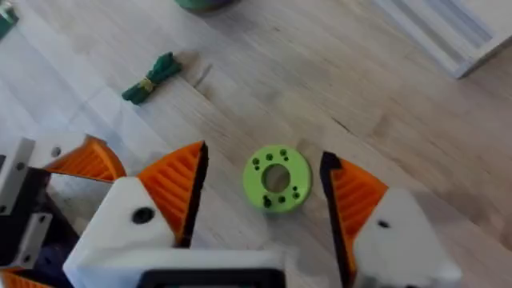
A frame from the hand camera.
Give your best guess for how wide the green disc at (280,202) is.
A: 8.7 cm
B: 4.1 cm
A: 8.7 cm
depth from camera for the green disc at (280,202)
A: 12.7 cm
B: 37.2 cm
C: 7.4 cm
D: 21.8 cm
B: 37.2 cm
